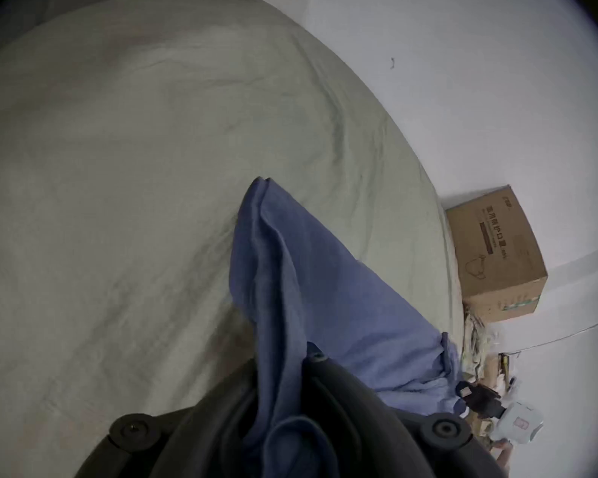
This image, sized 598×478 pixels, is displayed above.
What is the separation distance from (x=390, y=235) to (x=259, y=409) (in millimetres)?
305

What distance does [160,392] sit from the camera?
0.075 metres

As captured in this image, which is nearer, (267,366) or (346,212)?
(267,366)

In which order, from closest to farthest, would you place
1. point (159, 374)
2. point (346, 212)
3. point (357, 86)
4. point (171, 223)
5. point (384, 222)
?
point (159, 374)
point (171, 223)
point (346, 212)
point (384, 222)
point (357, 86)

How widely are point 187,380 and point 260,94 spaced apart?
270 millimetres

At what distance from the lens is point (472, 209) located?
1.032m

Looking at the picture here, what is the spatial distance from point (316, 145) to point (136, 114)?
0.636ft

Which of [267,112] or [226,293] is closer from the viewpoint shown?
[226,293]

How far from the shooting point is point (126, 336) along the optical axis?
74 mm

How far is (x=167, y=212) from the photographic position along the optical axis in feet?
0.361

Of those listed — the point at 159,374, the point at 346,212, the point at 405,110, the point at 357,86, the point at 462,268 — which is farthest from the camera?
the point at 462,268

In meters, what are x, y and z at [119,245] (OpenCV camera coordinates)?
(-0.093, 0.001, 0.086)

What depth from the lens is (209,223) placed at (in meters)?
0.127

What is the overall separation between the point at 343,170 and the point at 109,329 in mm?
285

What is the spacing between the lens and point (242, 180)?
15.5cm

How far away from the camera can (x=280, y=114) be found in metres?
0.219

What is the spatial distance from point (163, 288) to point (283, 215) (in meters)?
0.096

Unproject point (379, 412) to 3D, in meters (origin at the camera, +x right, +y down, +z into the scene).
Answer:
(0.026, 0.053, 0.049)

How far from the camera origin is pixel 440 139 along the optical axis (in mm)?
841

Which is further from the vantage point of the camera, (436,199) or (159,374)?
(436,199)

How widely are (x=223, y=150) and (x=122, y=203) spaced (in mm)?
85

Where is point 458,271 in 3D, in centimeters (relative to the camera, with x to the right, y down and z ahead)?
(84.3, 15.5, 92.6)

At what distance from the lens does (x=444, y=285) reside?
54.1 centimetres
